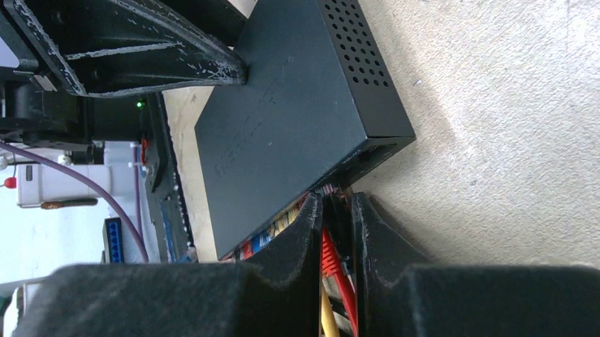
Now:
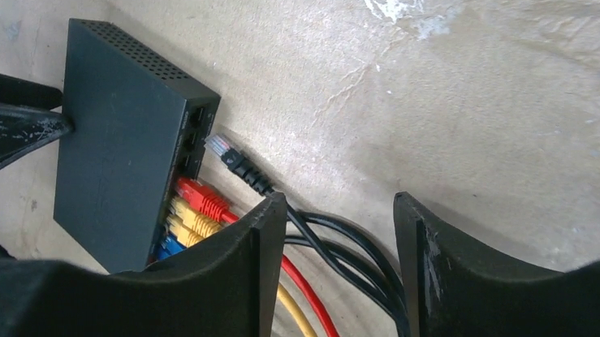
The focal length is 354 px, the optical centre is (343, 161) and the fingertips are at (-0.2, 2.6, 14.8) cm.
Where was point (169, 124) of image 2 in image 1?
[329, 145]
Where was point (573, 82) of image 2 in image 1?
out of view
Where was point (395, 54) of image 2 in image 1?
out of view
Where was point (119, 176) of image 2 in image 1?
[252, 146]
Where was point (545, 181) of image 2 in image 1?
out of view
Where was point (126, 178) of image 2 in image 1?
[256, 153]
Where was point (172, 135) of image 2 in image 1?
[326, 161]
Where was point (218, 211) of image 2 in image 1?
[334, 269]
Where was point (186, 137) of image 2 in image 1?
[343, 169]
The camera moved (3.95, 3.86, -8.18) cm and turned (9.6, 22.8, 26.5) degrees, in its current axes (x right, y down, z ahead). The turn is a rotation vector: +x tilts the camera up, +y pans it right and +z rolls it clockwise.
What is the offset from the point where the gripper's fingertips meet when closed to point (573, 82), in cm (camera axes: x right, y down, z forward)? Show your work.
In image 1: out of view, so can't triangulate
Estimated depth ~ 12.9 cm
Right of the camera = (x - centre x) * depth / focal length = (573 - 343) * 12.9 / 354 = 8.4 cm
Down from the camera = (y - centre y) * depth / focal length = (82 - 161) * 12.9 / 354 = -2.9 cm
Offset = (right, down, depth) - fingertips = (8.4, -2.9, 12.9) - (-0.2, 2.6, 14.8) = (8.6, -5.5, -1.9) cm
Between the fingers? no
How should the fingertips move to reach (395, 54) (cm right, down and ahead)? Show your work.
In image 1: out of view, so can't triangulate
Estimated depth ~ 15.4 cm
Right of the camera = (x - centre x) * depth / focal length = (395 - 343) * 15.4 / 354 = 2.3 cm
Down from the camera = (y - centre y) * depth / focal length = (54 - 161) * 15.4 / 354 = -4.7 cm
Offset = (right, down, depth) - fingertips = (2.3, -4.7, 15.4) - (-0.2, 2.6, 14.8) = (2.5, -7.3, 0.6) cm
Between the fingers? no
